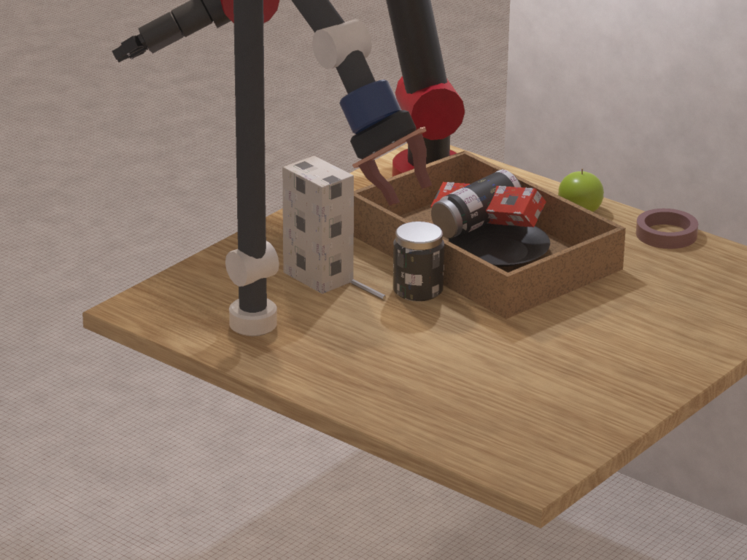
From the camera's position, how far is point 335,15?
3.28 m

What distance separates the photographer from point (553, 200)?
154.74 inches

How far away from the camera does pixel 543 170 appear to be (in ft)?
14.86

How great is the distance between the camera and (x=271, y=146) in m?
6.01

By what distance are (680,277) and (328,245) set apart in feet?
1.88

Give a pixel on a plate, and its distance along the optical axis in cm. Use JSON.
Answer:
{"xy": [504, 243], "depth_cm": 392.4}

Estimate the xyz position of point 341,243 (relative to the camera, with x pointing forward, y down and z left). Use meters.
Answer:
(3.767, -0.057, 0.050)

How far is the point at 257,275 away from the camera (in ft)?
11.86

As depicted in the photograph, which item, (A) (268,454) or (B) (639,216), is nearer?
(B) (639,216)

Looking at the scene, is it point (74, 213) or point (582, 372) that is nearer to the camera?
point (582, 372)

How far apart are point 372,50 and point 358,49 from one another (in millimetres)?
3317

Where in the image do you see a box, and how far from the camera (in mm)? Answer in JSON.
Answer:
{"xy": [318, 224], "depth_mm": 3728}

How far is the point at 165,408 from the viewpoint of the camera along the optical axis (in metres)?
4.89

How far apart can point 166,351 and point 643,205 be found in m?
1.15

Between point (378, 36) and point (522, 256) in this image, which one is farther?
point (378, 36)

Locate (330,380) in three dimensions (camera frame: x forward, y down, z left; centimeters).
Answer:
(354.4, 14.9, 6.3)

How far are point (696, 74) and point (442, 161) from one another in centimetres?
51.4

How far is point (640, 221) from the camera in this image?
156.03 inches

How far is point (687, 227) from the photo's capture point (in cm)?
398.1
